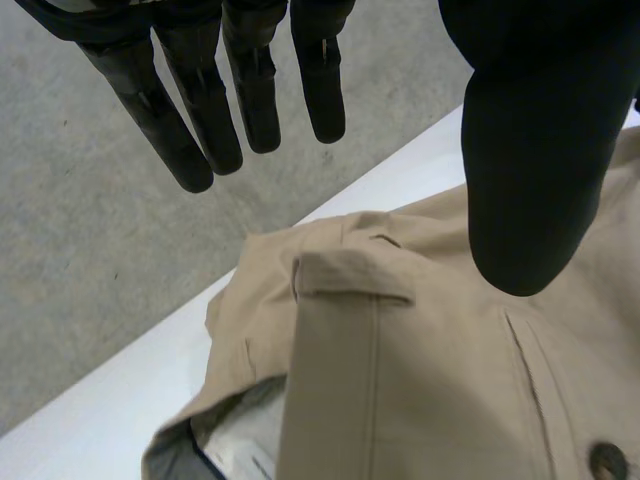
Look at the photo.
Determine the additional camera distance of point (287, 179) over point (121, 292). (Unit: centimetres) 11.9
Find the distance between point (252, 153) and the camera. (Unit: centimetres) 68.0
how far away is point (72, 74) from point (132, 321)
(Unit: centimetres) 36.7
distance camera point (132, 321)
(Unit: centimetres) 61.2
